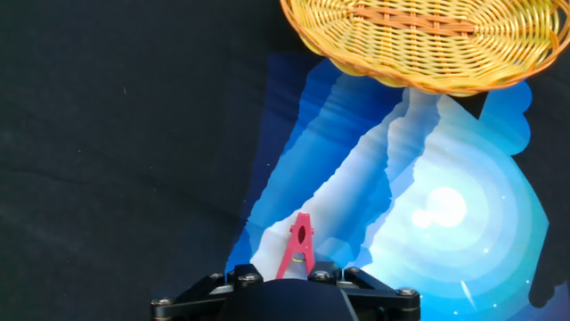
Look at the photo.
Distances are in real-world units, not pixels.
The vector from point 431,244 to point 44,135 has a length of 29.5 cm.
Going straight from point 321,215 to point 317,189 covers 1.9 cm.
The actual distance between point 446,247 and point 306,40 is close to 18.0 cm.
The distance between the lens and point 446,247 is 29.1 cm.
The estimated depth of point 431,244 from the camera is 29.1 cm.
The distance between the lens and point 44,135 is 29.8 cm.
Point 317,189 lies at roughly 29.7 cm from the camera.
